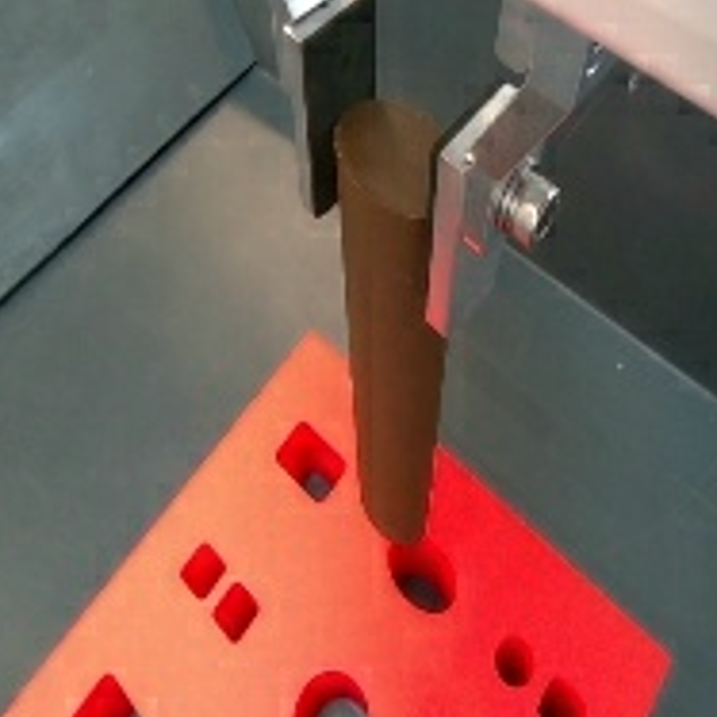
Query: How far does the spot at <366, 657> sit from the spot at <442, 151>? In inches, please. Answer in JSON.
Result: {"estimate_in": 8.7}
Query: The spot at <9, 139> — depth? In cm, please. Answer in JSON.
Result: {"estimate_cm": 46.2}
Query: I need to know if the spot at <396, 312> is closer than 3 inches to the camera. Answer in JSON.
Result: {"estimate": false}
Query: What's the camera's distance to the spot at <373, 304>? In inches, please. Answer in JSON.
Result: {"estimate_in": 6.0}
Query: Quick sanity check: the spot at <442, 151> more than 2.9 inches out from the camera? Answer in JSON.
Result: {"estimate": true}
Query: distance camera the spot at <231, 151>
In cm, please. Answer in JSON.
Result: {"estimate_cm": 51.3}
